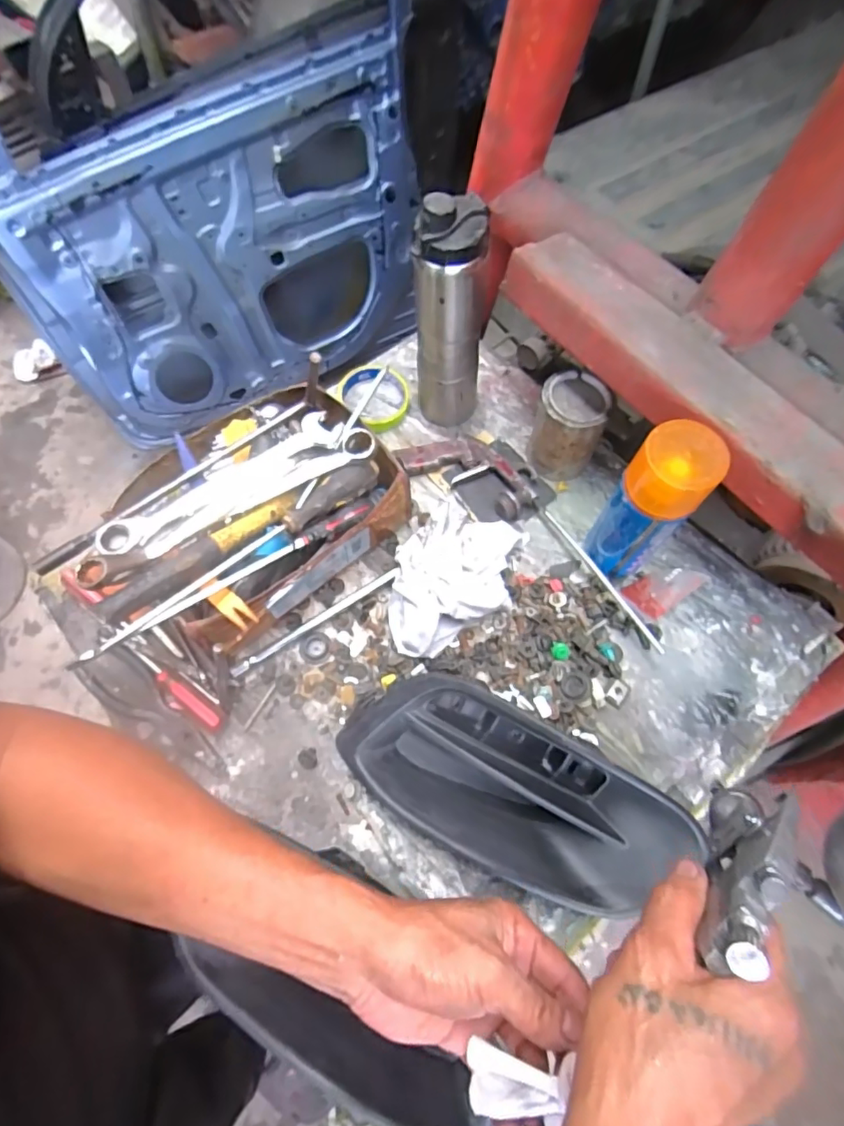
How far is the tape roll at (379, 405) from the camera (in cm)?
68.9
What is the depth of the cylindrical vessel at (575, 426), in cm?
61.6
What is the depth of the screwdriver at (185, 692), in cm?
54.2
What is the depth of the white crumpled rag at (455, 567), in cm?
56.5
